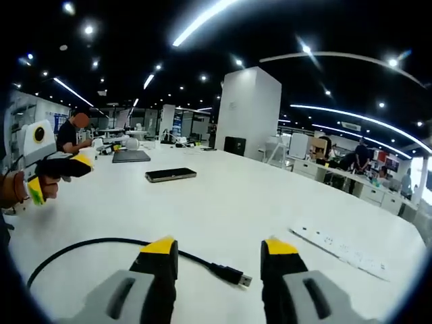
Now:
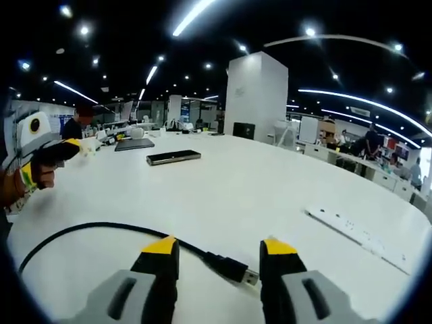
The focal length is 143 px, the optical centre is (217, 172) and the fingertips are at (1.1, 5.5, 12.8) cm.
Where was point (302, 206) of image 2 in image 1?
[288, 225]
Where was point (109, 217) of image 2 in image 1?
[115, 232]
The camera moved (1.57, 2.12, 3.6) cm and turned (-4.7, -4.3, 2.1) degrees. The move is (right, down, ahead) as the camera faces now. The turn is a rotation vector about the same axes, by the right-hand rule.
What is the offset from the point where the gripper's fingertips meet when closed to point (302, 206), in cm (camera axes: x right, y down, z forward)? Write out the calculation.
Match in image 1: (288, 225)
Lens distortion: too large to triangulate
Depth by eye ≈ 21.7 cm
Right of the camera ≈ 15.3 cm
Down from the camera ≈ 6.2 cm
From the fingertips = (right, down, depth) - fingertips = (15.3, 6.2, 21.7) - (1.1, 5.5, 12.8) = (14.2, 0.7, 8.9) cm
Between the fingers? no
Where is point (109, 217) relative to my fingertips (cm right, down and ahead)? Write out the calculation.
Match in image 1: (115, 232)
Lens distortion: too large to triangulate
Depth by eye ≈ 15.2 cm
Right of the camera ≈ -15.3 cm
Down from the camera ≈ 6.3 cm
From the fingertips = (right, down, depth) - fingertips = (-15.3, 6.3, 15.2) - (1.1, 5.5, 12.8) = (-16.4, 0.8, 2.4) cm
Between the fingers? no
